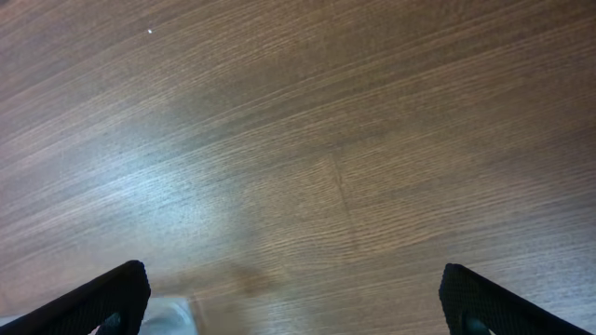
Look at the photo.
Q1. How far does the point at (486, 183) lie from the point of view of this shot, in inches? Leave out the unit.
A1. 10.1

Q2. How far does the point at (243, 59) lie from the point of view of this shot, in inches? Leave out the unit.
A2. 11.3

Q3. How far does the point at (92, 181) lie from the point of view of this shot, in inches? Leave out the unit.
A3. 13.0

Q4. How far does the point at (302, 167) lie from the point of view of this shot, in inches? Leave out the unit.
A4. 11.2

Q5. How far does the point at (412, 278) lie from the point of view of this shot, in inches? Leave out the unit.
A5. 10.8

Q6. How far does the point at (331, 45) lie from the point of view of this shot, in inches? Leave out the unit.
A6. 10.7

